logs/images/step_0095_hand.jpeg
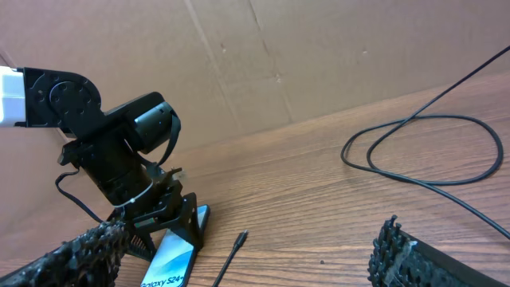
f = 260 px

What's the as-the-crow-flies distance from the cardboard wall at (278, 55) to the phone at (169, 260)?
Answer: Measured in 3D, the distance from the cardboard wall at (278, 55) to the phone at (169, 260) is 45.5cm.
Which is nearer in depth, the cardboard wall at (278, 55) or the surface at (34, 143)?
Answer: In the comparison between the cardboard wall at (278, 55) and the surface at (34, 143), the closer to the camera is the cardboard wall at (278, 55).
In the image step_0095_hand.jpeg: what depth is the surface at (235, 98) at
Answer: From where the picture was taken, the surface at (235, 98) is about 65.9cm away.
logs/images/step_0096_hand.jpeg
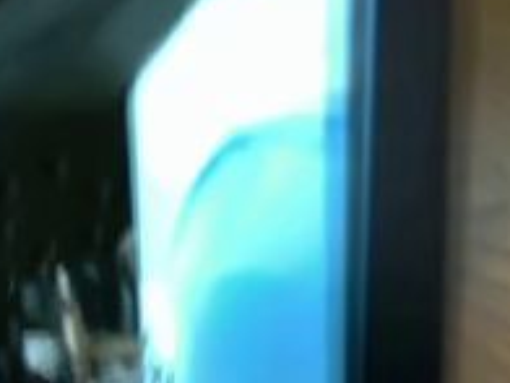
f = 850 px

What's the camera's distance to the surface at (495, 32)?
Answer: The z-distance from the camera to the surface at (495, 32) is 31.8cm.
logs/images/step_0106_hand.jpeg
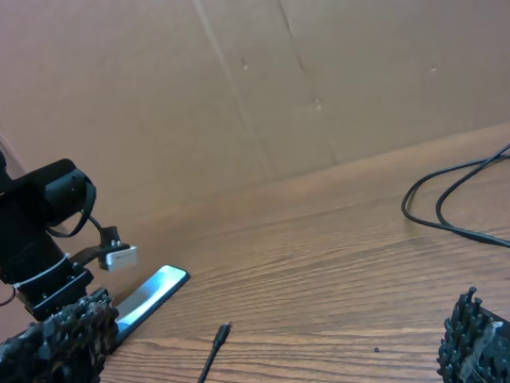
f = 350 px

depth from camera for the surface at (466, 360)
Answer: Seen from the camera, the surface at (466, 360) lies at a depth of 8.3cm.
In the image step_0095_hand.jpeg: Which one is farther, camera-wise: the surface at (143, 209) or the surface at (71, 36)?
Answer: Given the surface at (143, 209) and the surface at (71, 36), the farther one from the lens is the surface at (71, 36).
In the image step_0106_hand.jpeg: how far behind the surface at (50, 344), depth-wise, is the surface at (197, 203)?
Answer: The surface at (197, 203) sits deeper in the scene than the surface at (50, 344), by 70.6cm.
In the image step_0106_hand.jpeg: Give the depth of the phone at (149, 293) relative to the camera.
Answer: The phone at (149, 293) sits 50.7cm from the camera.
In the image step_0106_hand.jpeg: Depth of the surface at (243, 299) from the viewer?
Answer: Judging by eye, the surface at (243, 299) is 41.7cm from the camera.
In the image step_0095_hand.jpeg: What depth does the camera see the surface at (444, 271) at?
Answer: From the lens, the surface at (444, 271) is about 6.4cm away.
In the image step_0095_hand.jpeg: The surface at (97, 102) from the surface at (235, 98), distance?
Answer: The vector from the surface at (97, 102) to the surface at (235, 98) has a length of 40.5cm.
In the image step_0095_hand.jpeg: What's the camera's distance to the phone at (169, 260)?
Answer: Along the camera's viewing axis, the phone at (169, 260) is 36.7cm out.
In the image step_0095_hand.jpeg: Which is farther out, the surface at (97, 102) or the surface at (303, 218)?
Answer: Of the surface at (97, 102) and the surface at (303, 218), the more remote from the camera is the surface at (303, 218).
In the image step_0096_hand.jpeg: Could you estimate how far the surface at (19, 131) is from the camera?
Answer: The estimated depth of the surface at (19, 131) from the camera is 21.6cm.
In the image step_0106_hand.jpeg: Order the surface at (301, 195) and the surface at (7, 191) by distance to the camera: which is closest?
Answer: Comparing how far the surface at (301, 195) and the surface at (7, 191) are from the camera, the nearer is the surface at (7, 191).
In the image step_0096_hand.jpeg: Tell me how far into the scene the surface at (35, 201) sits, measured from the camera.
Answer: The surface at (35, 201) has a depth from the camera of 22.7cm.
